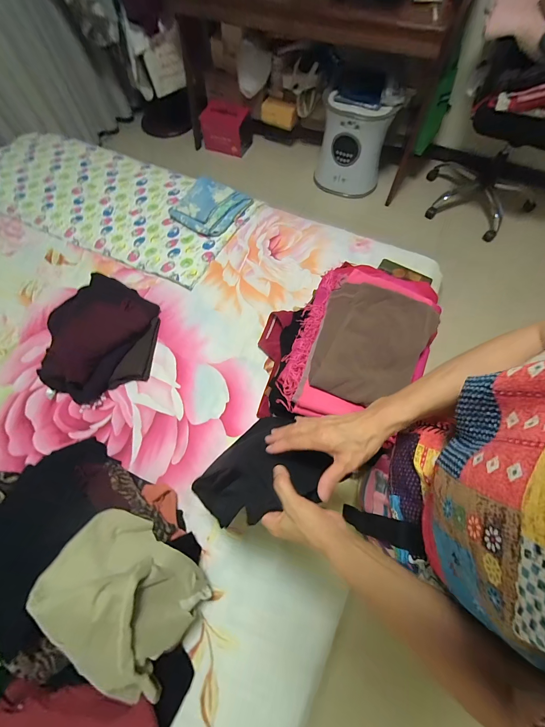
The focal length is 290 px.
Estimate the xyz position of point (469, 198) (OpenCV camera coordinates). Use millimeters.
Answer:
(1128, -942, 1650)

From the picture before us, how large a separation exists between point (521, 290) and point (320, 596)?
2099mm

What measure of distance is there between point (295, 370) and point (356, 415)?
0.861ft

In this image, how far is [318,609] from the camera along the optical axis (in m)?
0.565

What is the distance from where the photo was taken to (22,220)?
1000 mm

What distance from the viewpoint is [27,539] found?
57.0 cm

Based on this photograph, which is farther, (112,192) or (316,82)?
(316,82)

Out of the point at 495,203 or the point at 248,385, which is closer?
the point at 248,385

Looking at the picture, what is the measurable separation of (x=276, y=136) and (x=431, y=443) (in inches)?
87.18

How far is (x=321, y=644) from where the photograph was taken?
53.6 centimetres

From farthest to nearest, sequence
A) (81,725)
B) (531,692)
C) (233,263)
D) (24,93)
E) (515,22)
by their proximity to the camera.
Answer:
(24,93) → (515,22) → (233,263) → (81,725) → (531,692)

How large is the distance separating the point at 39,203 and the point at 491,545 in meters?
1.460

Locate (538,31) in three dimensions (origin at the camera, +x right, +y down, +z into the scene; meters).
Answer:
(0.937, -1.166, 1.015)

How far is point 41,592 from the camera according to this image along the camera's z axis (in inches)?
17.03

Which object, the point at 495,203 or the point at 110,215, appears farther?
the point at 495,203

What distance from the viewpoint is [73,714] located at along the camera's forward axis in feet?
1.553

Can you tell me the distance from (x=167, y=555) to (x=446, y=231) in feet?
6.798

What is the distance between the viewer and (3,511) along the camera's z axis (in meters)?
0.608

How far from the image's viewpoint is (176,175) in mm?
1094

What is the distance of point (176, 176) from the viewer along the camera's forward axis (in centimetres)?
109.2

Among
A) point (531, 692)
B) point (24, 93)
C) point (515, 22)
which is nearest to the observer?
point (531, 692)

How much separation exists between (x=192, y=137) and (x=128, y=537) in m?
2.383

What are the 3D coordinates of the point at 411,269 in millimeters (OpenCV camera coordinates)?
(429, -290, 892)
